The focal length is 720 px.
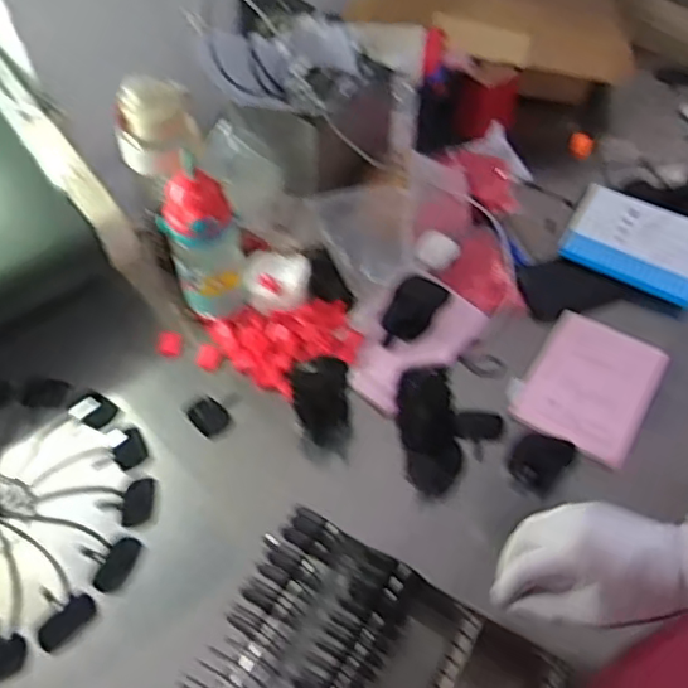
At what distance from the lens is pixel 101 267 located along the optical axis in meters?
0.849

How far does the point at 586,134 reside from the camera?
110.2cm

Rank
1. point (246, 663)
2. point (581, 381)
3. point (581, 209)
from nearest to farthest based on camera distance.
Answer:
1. point (246, 663)
2. point (581, 381)
3. point (581, 209)

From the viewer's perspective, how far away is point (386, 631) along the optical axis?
1.983 feet

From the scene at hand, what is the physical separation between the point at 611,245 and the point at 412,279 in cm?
29.5

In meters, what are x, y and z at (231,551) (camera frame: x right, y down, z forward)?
(-0.115, 0.212, 0.737)

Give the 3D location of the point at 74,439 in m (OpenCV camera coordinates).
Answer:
(-0.301, 0.107, 0.807)

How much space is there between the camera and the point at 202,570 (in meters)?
0.720

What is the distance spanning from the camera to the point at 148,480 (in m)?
0.772

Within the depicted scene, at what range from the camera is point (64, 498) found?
761 mm

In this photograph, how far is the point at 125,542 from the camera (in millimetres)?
733

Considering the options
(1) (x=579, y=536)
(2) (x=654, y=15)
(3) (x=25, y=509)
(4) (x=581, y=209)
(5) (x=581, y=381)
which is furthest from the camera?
(2) (x=654, y=15)

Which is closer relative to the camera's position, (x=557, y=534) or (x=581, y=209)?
(x=557, y=534)

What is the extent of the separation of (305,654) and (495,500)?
264 millimetres

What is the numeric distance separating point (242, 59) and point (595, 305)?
531 millimetres

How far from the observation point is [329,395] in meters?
0.759

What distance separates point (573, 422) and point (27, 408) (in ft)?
2.054

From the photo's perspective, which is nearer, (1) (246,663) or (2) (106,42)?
(1) (246,663)

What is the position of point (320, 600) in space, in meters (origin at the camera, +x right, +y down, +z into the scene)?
(-0.020, 0.219, 0.615)

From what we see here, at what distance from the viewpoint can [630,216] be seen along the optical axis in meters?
0.948

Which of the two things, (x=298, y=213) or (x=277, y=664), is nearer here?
(x=277, y=664)

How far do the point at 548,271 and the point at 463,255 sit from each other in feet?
0.385

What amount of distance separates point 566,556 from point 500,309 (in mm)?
429
